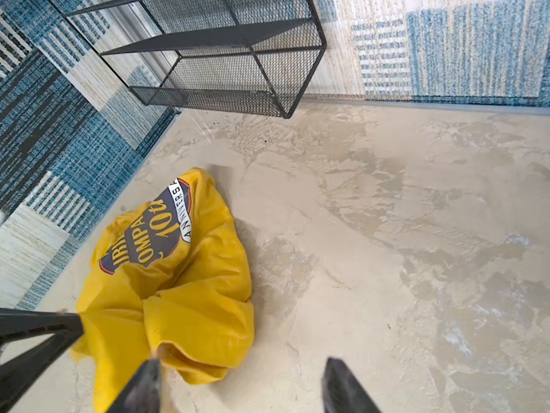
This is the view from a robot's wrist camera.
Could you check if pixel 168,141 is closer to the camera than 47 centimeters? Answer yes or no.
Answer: No
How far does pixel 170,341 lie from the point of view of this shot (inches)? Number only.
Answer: 10.7
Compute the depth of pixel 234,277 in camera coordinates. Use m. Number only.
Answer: 0.373
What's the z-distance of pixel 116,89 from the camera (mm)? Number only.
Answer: 656
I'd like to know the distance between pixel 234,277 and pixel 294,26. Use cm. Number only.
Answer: 29.9
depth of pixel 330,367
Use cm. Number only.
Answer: 9.6
